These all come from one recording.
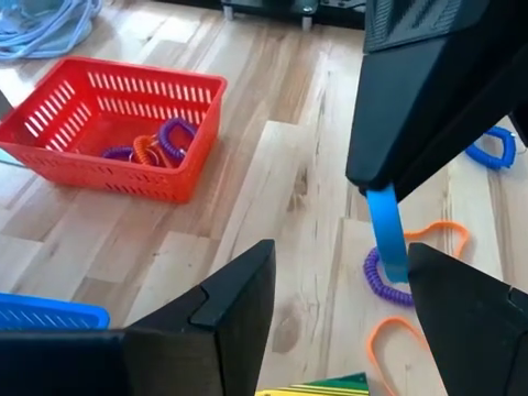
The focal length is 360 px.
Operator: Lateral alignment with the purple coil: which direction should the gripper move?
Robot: Right
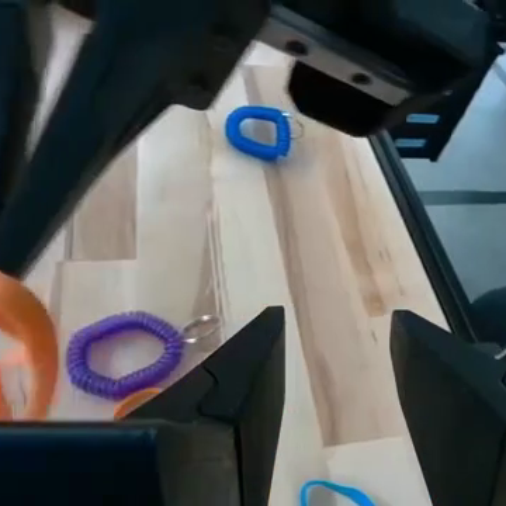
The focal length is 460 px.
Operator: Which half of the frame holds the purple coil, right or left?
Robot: Left
